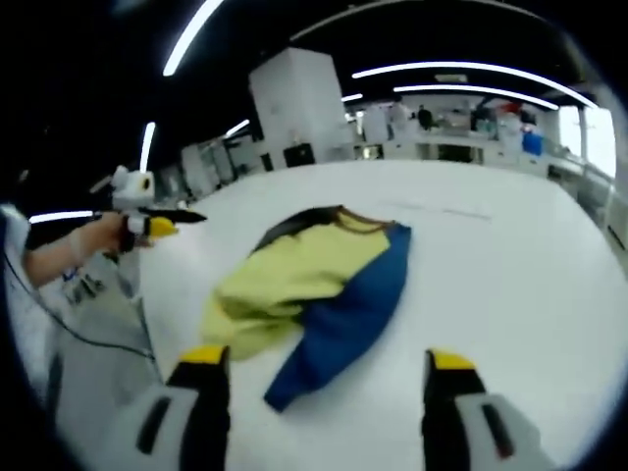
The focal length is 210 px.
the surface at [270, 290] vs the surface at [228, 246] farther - the surface at [228, 246]
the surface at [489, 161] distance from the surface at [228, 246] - 94.4 in
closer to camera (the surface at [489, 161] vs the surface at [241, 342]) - the surface at [241, 342]
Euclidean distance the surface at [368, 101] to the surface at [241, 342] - 254.2 in
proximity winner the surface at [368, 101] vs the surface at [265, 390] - the surface at [265, 390]
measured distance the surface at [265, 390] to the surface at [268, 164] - 137.6 in
